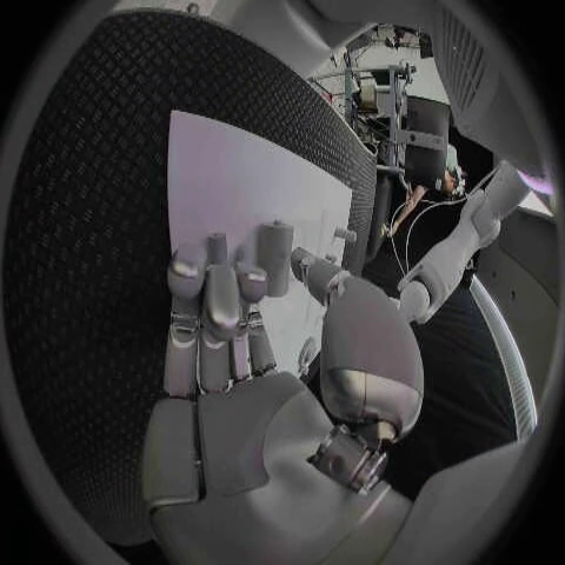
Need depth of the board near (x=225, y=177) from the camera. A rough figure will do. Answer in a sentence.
The board near (x=225, y=177) sits about 12 centimeters away.
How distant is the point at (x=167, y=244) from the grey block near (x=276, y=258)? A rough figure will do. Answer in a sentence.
It's about 10 centimeters.
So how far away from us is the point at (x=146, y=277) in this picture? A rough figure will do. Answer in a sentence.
Its depth is about 9 centimeters.
